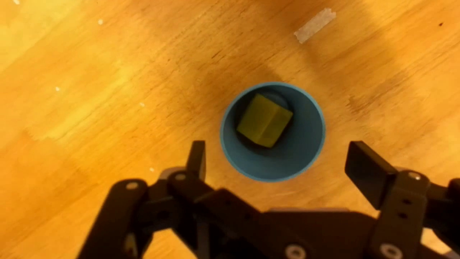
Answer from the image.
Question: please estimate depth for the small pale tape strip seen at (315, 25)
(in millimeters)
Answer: Roughly 254 millimeters

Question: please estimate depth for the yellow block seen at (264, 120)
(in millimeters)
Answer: Roughly 241 millimeters

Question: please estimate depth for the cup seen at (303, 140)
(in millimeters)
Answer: Roughly 222 millimeters

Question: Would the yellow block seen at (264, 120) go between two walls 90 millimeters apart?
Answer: Yes

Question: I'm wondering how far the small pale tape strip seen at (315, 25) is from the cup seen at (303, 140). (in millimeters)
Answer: Roughly 116 millimeters

